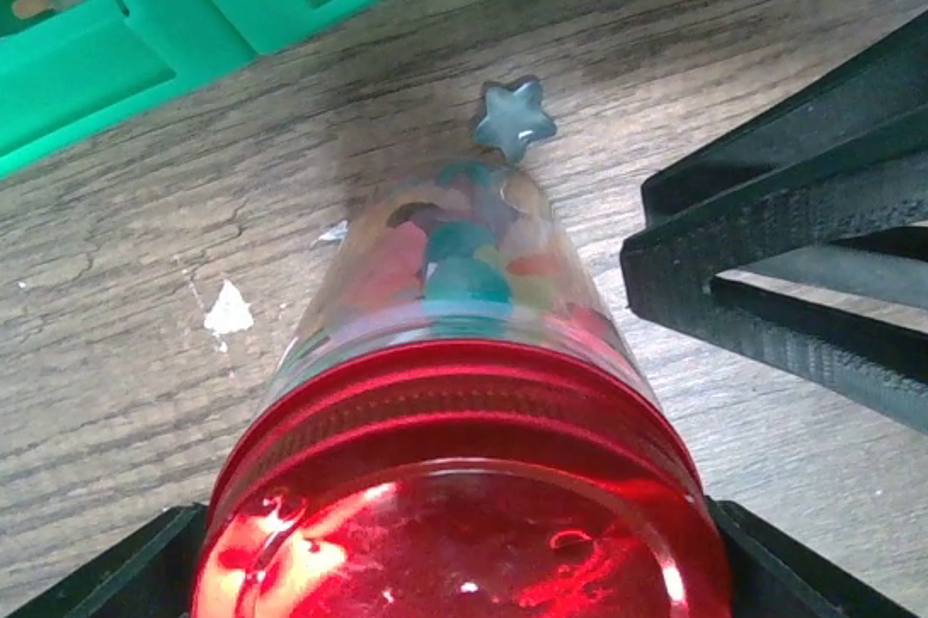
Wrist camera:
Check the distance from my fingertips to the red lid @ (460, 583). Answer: roughly 1.9 cm
